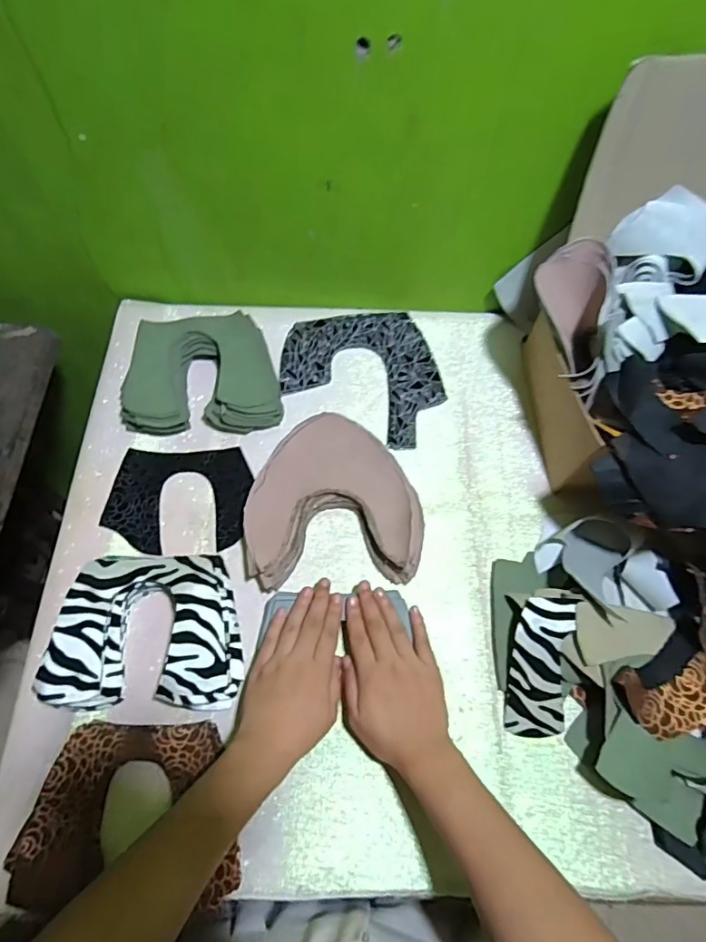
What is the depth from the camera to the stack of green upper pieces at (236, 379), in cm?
58.9
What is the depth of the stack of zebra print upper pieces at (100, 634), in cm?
48.3
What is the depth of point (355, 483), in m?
0.53
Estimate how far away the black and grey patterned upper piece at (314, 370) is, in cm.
61.9
